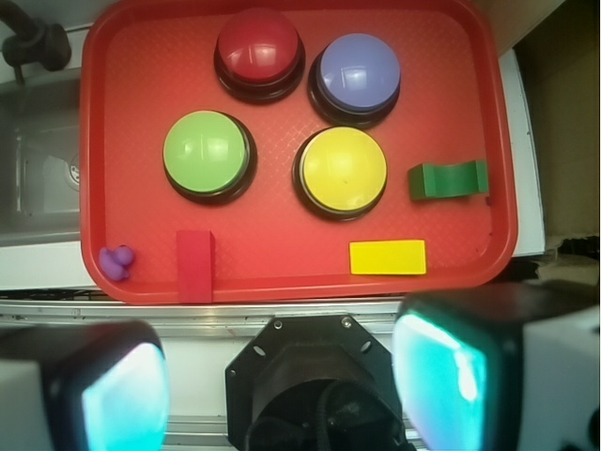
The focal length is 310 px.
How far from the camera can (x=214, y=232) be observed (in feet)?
0.969

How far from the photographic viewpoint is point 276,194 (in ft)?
0.970

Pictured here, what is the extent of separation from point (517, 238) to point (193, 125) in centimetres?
33.0

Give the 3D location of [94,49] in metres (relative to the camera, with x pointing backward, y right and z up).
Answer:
(-0.289, -0.190, 0.180)

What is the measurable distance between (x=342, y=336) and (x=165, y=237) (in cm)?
18.8

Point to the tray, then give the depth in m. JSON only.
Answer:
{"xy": [132, 95], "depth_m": 0.302}

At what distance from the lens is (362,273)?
0.943 feet

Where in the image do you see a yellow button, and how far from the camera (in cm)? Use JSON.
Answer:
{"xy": [344, 170], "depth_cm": 26.4}

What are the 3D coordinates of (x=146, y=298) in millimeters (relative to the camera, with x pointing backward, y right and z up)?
(-280, -128, -63)

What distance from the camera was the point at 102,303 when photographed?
29.7 cm

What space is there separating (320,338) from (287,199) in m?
0.130

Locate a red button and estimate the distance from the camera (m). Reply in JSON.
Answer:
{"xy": [258, 48], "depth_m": 0.266}

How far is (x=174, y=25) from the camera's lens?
30.5 centimetres

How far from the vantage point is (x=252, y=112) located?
0.299 meters

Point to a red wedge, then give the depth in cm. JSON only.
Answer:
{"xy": [194, 267], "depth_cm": 27.5}

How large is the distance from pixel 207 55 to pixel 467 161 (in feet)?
0.914

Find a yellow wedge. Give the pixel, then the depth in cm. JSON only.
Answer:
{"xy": [387, 257], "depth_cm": 28.0}

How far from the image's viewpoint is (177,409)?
0.295 metres

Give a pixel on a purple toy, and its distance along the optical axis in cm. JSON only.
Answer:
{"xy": [117, 263], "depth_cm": 28.5}

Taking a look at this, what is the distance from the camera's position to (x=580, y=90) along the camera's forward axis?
25.1cm
